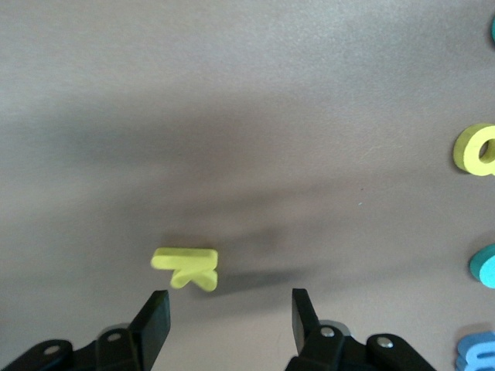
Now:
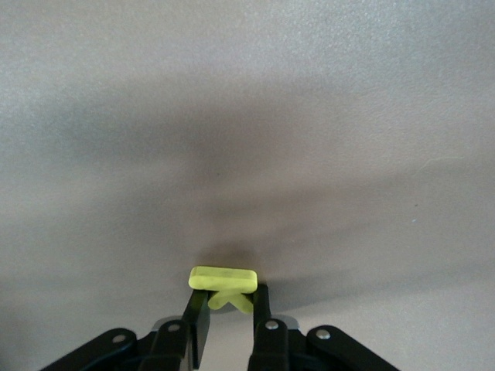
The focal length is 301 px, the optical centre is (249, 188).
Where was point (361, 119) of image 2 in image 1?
[316, 125]
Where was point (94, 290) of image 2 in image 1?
[66, 273]
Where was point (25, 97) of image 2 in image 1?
out of view
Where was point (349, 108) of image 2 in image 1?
[306, 115]
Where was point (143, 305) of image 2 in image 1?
[112, 289]
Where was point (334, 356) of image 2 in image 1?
on the gripper
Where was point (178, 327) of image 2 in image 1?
on the gripper
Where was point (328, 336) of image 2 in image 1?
on the gripper
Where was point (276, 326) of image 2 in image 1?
on the gripper
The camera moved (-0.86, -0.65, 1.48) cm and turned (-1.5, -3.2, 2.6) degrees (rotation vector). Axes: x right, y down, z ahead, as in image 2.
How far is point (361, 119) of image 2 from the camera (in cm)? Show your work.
Match in image 1: (316, 125)
Lens distortion: small
With the camera's turn undone = (316, 125) rotated by (1.5, 3.2, -2.6) degrees = (331, 112)
Shift in x = 331 - 361 = -30 px
Pixels from centre = 331 - 249 = 82 px
Depth = (focal length * move right - pixels from centre * move ahead) / shift = (301 * (-0.86) - 82 * 1.48) / (-30) = (-258.86 - 121.36) / (-30) = -380.22 / (-30) = 12.7 cm
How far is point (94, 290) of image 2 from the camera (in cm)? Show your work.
Match in image 1: (66, 273)
Lens distortion: small
With the camera's turn undone = (66, 273) rotated by (1.5, 3.2, -2.6) degrees = (93, 270)
Shift in y = 270 - 290 = -20 px
Pixels from centre = 270 - 188 = 82 px
Depth = (focal length * move down - pixels from centre * move ahead) / shift = (301 * (-0.65) - 82 * 1.48) / (-20) = (-195.65 - 121.36) / (-20) = -317.01 / (-20) = 15.9 cm
